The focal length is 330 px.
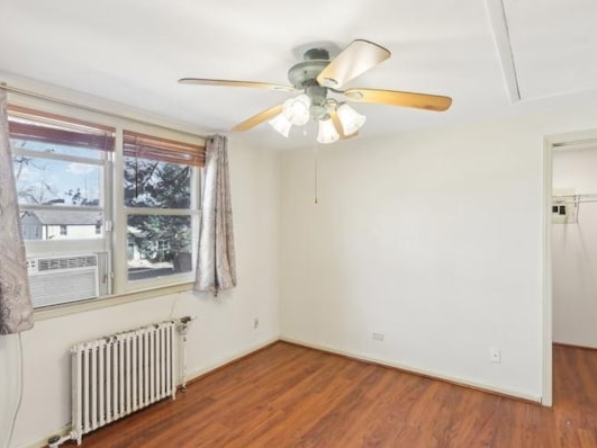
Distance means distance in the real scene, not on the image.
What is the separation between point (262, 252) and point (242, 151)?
46.0 inches

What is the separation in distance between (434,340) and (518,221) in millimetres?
1305

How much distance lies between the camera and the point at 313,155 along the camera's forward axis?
388 cm

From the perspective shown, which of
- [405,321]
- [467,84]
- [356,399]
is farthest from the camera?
[405,321]

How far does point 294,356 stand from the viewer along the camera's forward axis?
3649 mm

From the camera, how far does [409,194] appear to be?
125 inches

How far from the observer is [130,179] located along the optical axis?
280 centimetres

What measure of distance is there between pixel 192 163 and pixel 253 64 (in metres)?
1.54

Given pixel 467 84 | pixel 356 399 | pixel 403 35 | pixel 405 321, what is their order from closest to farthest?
pixel 403 35 → pixel 467 84 → pixel 356 399 → pixel 405 321

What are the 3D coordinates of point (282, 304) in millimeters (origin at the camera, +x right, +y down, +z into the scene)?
(-183, 1003, 4155)

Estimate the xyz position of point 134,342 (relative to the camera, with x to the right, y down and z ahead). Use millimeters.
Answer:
(-1218, 889, 2573)

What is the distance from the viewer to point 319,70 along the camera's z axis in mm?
1687

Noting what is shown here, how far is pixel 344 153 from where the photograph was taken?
11.9ft

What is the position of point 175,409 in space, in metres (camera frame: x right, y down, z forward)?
(-0.95, 1.45, 2.67)

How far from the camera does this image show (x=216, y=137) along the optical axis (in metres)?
3.21

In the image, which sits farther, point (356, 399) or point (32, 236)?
point (356, 399)

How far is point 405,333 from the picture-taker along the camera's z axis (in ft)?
10.5

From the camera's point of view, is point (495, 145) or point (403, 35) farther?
point (495, 145)

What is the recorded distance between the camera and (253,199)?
3.81 m

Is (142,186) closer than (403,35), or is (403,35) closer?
(403,35)

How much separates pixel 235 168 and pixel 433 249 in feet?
7.09

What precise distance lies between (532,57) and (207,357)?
3.42 metres

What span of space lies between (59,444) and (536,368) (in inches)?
137
